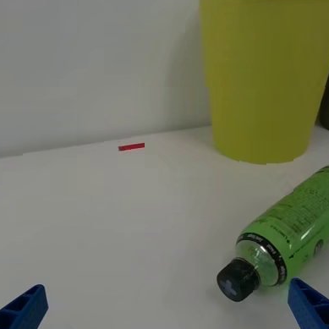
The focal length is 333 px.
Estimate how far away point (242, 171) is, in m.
0.49
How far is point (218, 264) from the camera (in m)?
0.34
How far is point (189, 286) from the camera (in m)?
0.32
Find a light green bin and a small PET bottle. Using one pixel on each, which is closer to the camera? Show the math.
Light green bin: pixel (270, 77), depth ≈ 42.1 cm
Small PET bottle: pixel (308, 221), depth ≈ 30.1 cm
Compare the depths: 30.1 < 42.1
Answer: small PET bottle
